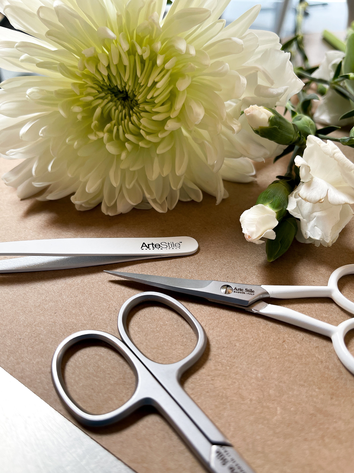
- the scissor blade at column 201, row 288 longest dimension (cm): 5.4
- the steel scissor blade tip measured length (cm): 3.5
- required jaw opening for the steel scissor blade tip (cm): 0.4
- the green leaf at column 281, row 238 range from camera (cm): 18.6
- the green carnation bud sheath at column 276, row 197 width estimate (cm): 1.3
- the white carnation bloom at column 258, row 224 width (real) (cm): 1.2
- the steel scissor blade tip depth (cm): 18.2
